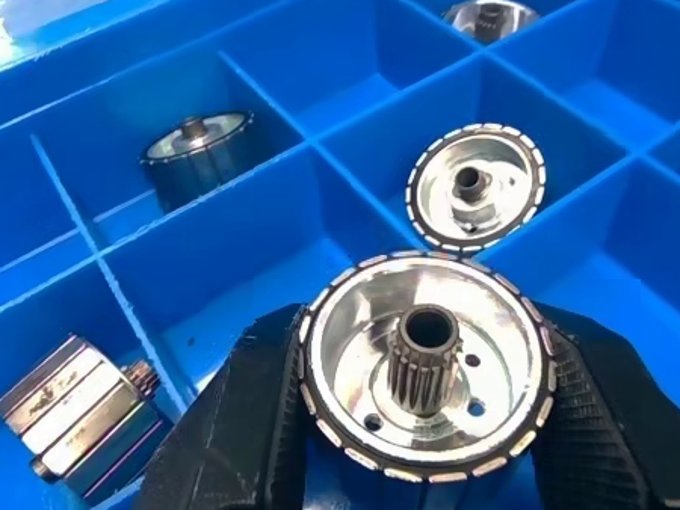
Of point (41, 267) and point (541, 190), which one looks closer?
point (541, 190)

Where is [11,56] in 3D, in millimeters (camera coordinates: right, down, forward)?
(-80, -48, 145)

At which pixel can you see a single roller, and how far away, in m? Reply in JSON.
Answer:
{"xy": [425, 365], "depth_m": 0.077}

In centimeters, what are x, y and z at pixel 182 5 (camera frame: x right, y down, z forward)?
(-4.2, -6.7, 16.1)

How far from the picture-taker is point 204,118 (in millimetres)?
179

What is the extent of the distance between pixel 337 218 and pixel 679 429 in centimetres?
10.7

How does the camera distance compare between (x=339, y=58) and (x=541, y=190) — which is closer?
(x=541, y=190)

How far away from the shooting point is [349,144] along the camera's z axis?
0.157 metres

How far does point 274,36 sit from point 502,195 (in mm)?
87

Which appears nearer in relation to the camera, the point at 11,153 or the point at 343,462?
the point at 343,462

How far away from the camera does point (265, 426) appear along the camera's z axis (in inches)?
2.64

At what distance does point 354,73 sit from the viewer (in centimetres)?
21.0

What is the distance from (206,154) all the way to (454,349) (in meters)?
0.103

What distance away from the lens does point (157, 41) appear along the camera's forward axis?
0.163 metres

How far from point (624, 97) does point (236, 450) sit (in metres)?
0.189

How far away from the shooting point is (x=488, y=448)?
0.249 ft

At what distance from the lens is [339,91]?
0.210m

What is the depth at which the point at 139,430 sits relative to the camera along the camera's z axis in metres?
0.120
